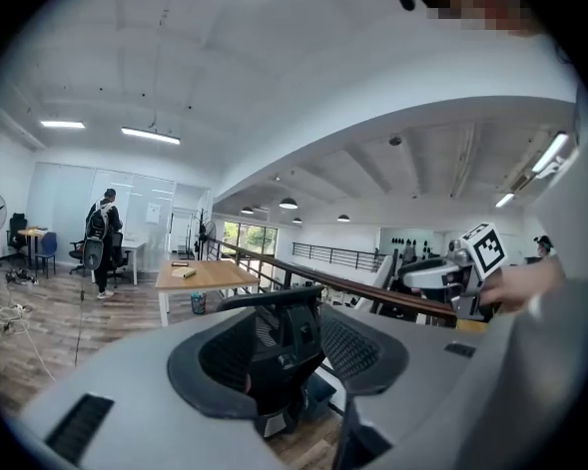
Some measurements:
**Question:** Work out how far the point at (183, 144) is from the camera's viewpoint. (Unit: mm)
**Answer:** 3181

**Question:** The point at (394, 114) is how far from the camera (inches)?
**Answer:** 31.4

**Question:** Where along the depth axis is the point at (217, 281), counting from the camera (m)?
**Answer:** 1.391

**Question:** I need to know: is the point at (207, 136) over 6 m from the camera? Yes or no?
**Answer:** no

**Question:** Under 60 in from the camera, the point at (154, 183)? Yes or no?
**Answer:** no

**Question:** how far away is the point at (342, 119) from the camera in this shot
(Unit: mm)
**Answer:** 1103

